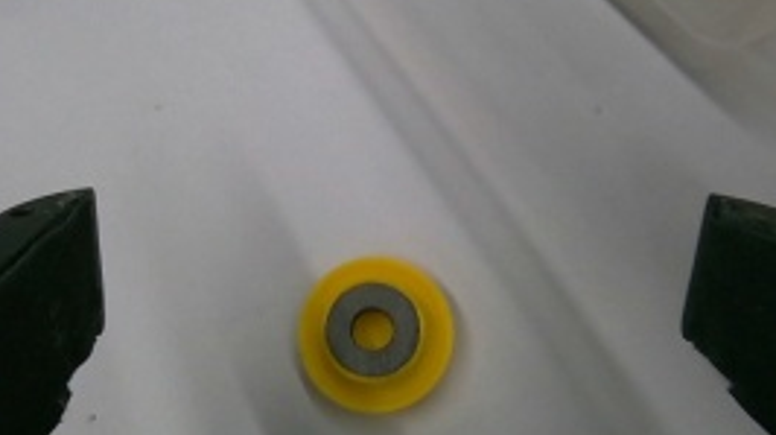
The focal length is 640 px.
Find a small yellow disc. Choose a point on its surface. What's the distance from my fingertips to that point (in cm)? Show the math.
Where the fingertips would meet: pixel (378, 203), depth ~ 11.2 cm
Small yellow disc: pixel (366, 392), depth ~ 11.8 cm
Forward = object depth - fingertip depth = 11.8 - 11.2 = 0.6 cm
Right of the fingertips ~ -0.2 cm
Down from the fingertips ~ 3.6 cm
Total distance = sqrt(forward**2 + right**2 + down**2) = sqrt(0.6**2 + (-0.2)**2 + 3.6**2) = 3.7 cm
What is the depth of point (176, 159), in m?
0.15
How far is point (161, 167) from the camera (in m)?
0.15
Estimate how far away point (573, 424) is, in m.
0.12
